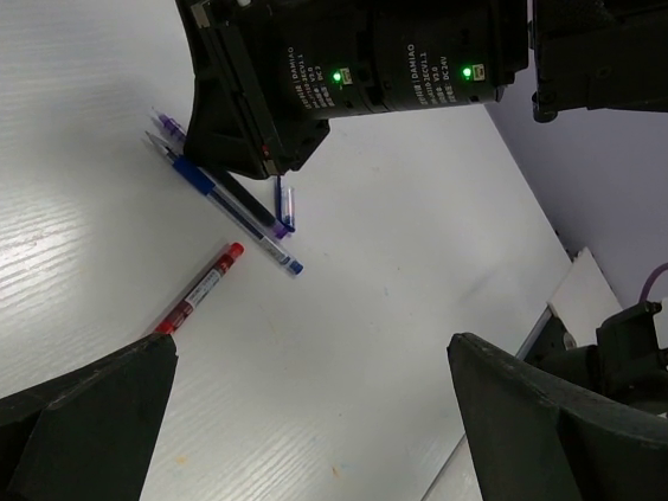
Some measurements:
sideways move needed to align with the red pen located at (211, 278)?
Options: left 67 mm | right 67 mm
left 67 mm
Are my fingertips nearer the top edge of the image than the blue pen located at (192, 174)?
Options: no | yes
no
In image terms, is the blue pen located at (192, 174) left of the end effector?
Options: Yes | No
Yes
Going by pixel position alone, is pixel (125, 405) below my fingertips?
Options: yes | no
yes
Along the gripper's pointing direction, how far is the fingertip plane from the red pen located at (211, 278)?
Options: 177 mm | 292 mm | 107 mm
107 mm
